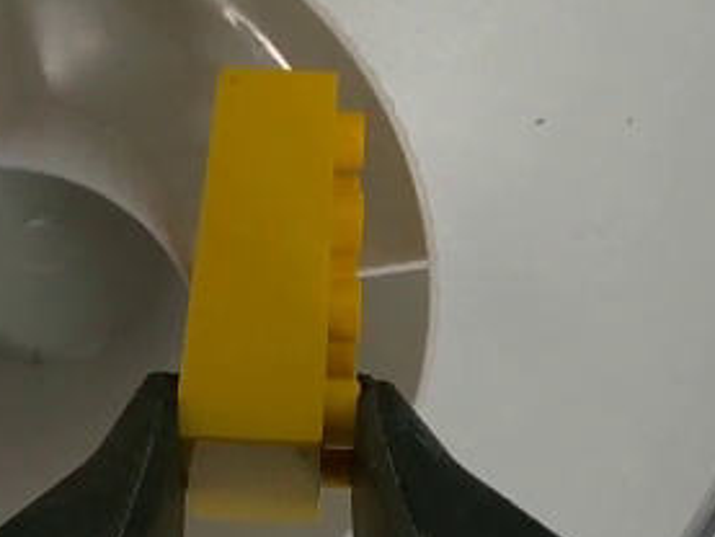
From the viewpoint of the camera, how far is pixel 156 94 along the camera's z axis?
25.4 centimetres

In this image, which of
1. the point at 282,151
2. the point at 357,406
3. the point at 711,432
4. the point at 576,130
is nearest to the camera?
the point at 357,406

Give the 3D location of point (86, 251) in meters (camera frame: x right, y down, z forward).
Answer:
(-0.071, -0.005, 0.264)

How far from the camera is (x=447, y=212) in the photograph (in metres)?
0.28

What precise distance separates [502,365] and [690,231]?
0.07 m

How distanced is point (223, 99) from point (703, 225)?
19.0 centimetres

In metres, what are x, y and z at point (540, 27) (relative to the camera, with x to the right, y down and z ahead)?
(0.049, -0.065, 0.276)

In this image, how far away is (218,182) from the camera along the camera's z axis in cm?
15.0

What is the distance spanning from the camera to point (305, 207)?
15.0cm

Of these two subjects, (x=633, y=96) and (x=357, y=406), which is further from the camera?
(x=633, y=96)

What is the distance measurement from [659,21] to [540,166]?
0.05 meters

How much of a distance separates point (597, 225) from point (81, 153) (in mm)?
146

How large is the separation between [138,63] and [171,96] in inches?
0.47

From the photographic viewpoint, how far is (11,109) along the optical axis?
0.24m

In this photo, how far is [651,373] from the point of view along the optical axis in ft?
1.01

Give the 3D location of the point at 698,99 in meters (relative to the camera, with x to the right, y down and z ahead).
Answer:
(0.096, -0.048, 0.292)

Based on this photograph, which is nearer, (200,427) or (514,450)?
(200,427)

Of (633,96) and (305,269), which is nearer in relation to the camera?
(305,269)

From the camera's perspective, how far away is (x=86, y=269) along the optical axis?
0.870ft

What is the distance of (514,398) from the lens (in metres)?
0.30

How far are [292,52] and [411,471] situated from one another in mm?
161

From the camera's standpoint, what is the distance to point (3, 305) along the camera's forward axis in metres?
0.26

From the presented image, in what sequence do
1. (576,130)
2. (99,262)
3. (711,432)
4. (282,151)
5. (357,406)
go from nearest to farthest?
(357,406)
(282,151)
(99,262)
(576,130)
(711,432)
